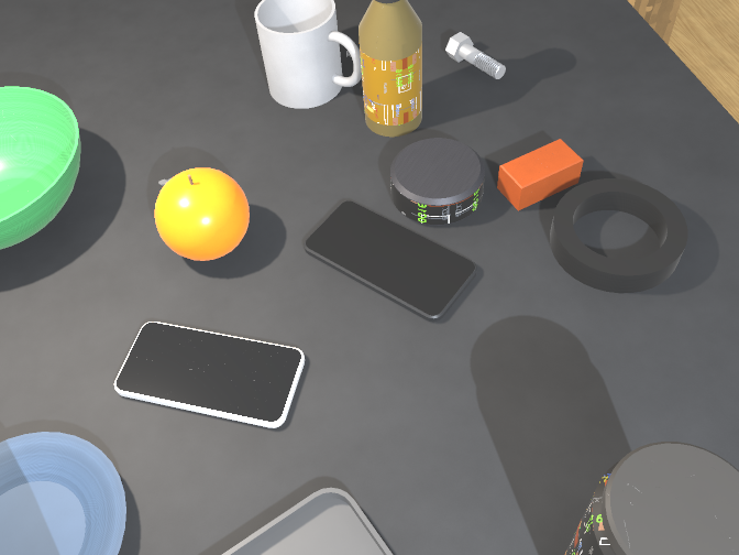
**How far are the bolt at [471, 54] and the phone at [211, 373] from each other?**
0.442 m or so.

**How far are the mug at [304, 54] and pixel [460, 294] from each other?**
0.293 m or so.

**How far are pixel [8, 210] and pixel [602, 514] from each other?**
0.611 m or so.

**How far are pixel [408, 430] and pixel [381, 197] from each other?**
0.239 m or so.

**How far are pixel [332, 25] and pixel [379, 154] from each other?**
0.136 m or so.

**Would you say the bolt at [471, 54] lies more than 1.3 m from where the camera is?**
no

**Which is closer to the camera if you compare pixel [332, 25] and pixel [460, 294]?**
Pixel [460, 294] is closer to the camera.

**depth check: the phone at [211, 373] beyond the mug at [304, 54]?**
no

